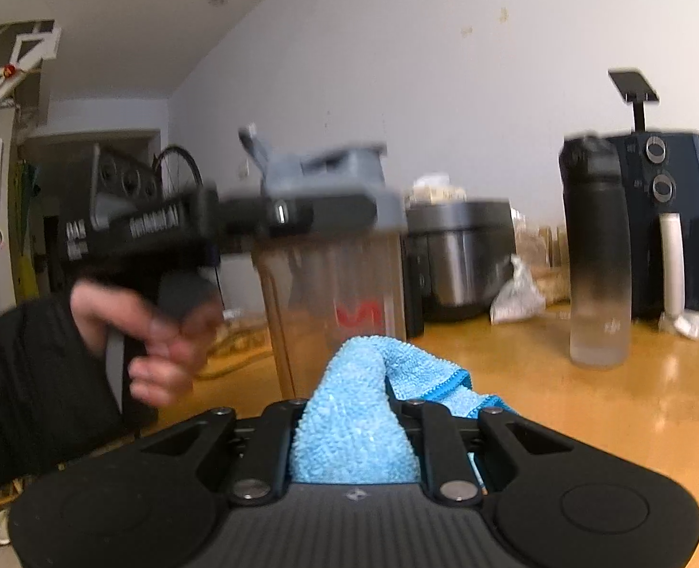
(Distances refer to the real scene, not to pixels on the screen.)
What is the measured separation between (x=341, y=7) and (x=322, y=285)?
156.7 cm

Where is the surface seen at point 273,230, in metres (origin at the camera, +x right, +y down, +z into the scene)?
(-0.031, -0.022, 0.143)

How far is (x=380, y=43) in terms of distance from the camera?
111.5 centimetres

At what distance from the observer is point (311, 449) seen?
75 mm

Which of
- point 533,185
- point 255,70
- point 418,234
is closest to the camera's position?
point 418,234

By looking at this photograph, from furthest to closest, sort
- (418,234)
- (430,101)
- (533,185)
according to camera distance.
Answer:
(430,101), (533,185), (418,234)

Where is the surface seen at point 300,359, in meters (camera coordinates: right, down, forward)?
(-0.025, 0.038, 0.177)

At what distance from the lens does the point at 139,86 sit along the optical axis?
2.08 meters

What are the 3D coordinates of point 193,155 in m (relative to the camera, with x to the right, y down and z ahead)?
(-1.070, -0.897, 2.176)

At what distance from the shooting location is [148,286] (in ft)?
0.64

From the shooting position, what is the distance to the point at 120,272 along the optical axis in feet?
0.59

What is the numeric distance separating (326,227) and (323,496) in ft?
0.38

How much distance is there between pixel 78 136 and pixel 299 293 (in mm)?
3047

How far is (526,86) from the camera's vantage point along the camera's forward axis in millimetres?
823

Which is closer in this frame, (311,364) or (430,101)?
(311,364)

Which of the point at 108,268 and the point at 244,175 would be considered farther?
the point at 244,175

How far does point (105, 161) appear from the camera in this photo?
0.17 metres

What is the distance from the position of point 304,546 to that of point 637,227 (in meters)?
0.57

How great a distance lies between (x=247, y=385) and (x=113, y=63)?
8.381ft

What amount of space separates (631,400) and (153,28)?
2.54m

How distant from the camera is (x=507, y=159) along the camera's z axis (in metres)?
0.92

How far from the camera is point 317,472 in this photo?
0.07m

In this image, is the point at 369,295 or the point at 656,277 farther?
the point at 656,277
